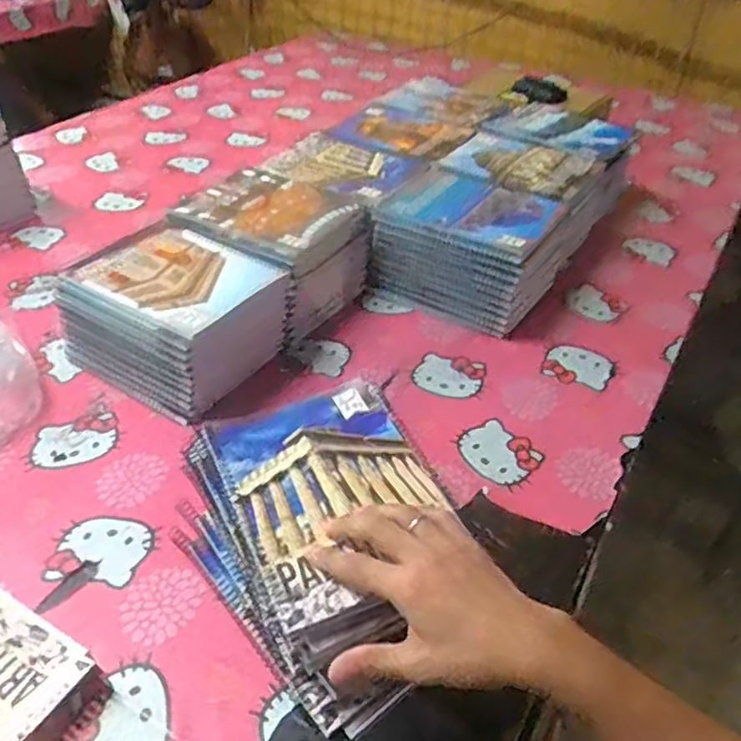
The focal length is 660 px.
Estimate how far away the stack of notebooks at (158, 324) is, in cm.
73.5
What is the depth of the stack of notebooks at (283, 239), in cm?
84.3
